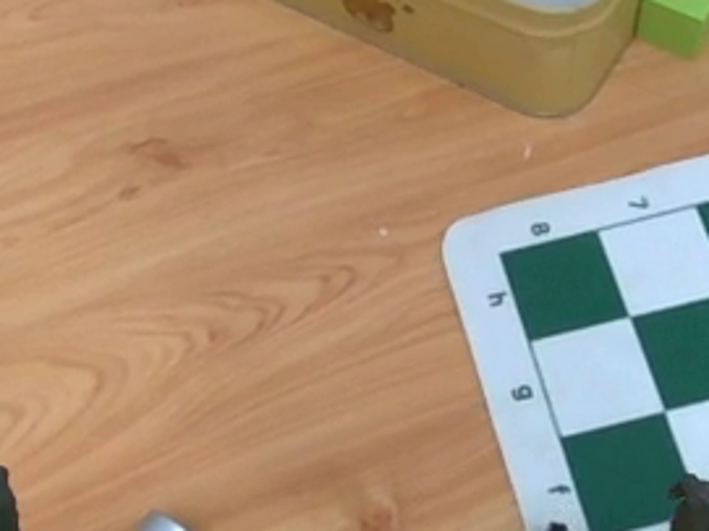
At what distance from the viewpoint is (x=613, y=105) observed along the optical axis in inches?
17.52

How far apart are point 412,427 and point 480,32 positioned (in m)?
0.15

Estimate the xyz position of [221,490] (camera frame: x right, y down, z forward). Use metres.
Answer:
(-0.046, 0.078, 0.385)

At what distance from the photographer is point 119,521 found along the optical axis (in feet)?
1.26

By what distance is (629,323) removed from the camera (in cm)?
39.8

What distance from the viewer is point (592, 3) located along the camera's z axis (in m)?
0.40

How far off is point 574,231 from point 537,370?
57 millimetres

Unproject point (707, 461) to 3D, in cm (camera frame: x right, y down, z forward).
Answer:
(11.7, 6.5, 37.1)

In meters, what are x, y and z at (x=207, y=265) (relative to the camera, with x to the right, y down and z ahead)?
(-0.055, 0.001, 0.429)

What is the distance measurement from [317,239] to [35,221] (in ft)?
0.37

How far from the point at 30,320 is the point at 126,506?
86 mm

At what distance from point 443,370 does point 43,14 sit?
0.794 feet

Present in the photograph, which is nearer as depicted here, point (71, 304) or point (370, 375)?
point (370, 375)

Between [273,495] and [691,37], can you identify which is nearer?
[273,495]

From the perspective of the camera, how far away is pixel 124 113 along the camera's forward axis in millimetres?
468

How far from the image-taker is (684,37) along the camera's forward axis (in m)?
0.44

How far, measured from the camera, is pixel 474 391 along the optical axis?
0.39 m

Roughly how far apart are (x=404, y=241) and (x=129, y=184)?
113 millimetres

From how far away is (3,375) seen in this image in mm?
416

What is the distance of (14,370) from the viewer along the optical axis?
41.6 centimetres
